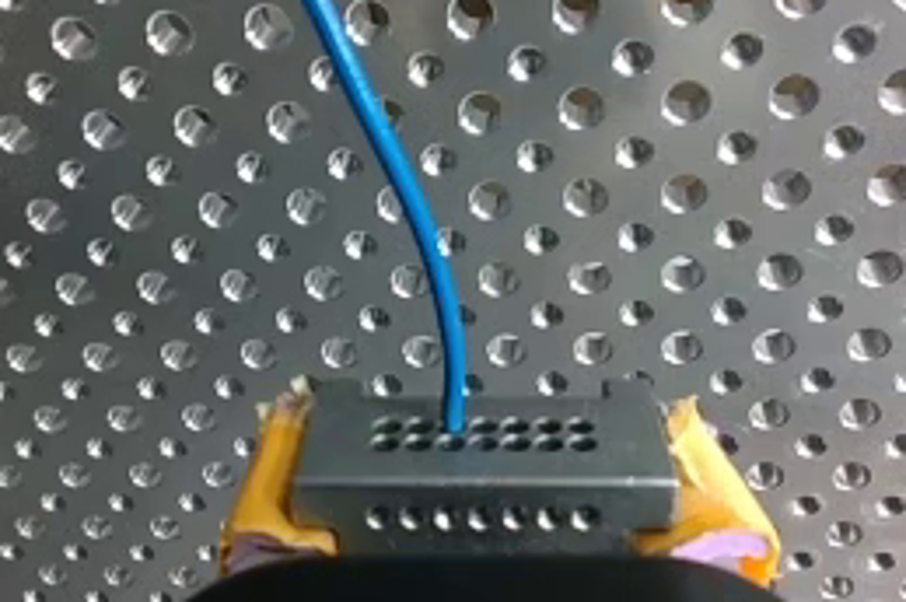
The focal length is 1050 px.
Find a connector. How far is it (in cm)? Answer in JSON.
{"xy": [480, 491], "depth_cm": 11.2}
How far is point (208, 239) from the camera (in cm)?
23.6
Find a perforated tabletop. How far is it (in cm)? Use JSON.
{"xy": [855, 201], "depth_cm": 21.4}
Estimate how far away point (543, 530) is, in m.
0.114
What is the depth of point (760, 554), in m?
0.116
